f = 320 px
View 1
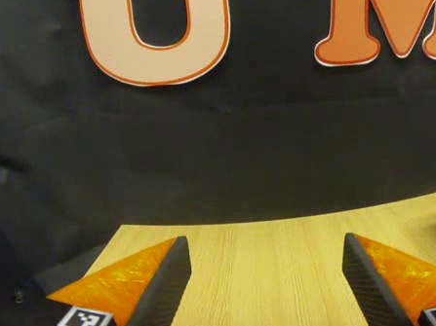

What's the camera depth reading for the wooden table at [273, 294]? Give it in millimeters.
466 mm

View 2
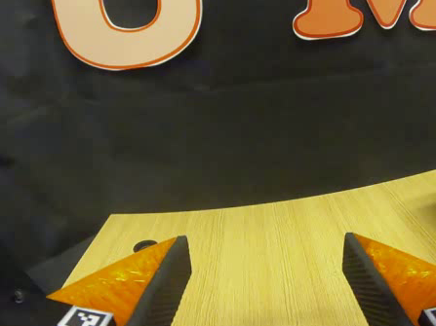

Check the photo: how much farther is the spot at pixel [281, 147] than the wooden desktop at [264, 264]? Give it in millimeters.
77 mm

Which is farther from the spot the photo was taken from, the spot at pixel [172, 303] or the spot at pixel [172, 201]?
The spot at pixel [172, 201]

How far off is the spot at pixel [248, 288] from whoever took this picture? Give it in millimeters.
452 mm

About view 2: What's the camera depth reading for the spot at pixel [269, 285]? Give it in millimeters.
448 mm

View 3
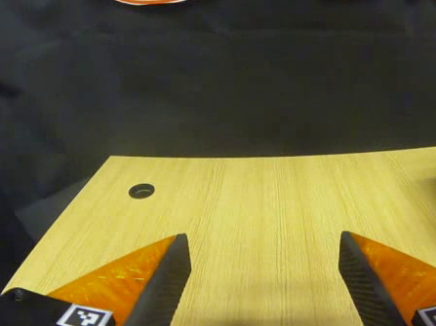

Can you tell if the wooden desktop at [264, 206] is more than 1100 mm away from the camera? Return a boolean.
False

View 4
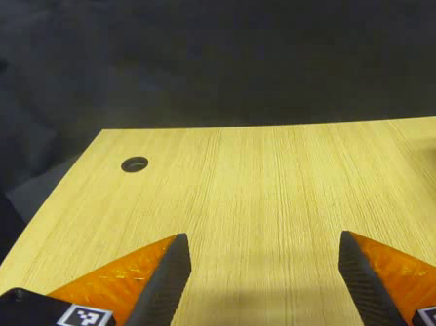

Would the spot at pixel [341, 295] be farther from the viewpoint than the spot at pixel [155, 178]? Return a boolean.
False

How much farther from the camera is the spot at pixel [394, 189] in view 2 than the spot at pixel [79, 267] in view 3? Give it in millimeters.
131 mm

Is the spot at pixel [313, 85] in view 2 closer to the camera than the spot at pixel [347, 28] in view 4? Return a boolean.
False

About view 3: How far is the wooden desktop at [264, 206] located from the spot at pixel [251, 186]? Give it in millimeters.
65 mm

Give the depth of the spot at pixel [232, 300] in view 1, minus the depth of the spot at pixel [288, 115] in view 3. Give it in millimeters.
-85 mm

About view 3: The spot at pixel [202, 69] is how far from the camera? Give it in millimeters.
515 mm

